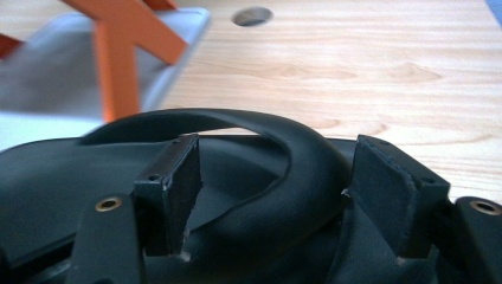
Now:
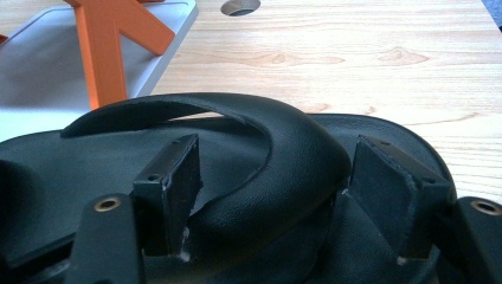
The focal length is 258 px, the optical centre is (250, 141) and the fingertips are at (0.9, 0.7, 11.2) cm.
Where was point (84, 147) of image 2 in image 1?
[100, 155]
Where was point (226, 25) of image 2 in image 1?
[238, 35]
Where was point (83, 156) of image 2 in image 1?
[98, 164]
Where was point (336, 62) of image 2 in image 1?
[348, 77]
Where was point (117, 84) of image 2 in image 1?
[130, 93]
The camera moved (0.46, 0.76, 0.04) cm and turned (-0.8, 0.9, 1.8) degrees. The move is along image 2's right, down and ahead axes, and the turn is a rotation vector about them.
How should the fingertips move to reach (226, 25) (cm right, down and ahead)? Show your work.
In image 1: (238, 35)
Lens distortion: small
Corrected for the turn = (238, 35) rotated by (0.8, -0.9, -1.8) degrees = (230, 31)
Shift in y = 31 - 25 = 6 px, too small to triangulate
Estimated depth ≈ 29.2 cm
Right of the camera = (x - centre x) * depth / focal length = (226 - 250) * 29.2 / 258 = -2.7 cm
Down from the camera = (y - centre y) * depth / focal length = (25 - 141) * 29.2 / 258 = -13.1 cm
From the fingertips = (right, down, depth) - fingertips = (-2.7, -13.1, 29.2) - (0.9, 0.7, 11.2) = (-3.6, -13.8, 18.0) cm
Between the fingers? no
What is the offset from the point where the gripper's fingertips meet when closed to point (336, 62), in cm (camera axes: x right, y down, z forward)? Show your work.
In image 1: (348, 77)
Lens distortion: small
Corrected for the turn = (348, 77) rotated by (0.8, -0.9, -1.8) degrees = (342, 71)
Shift in y = 71 - 62 = 9 px, too small to triangulate
Estimated depth ≈ 22.8 cm
Right of the camera ≈ 7.7 cm
Down from the camera ≈ -7.1 cm
From the fingertips = (right, down, depth) - fingertips = (7.7, -7.1, 22.8) - (0.9, 0.7, 11.2) = (6.8, -7.8, 11.6) cm
Between the fingers? no
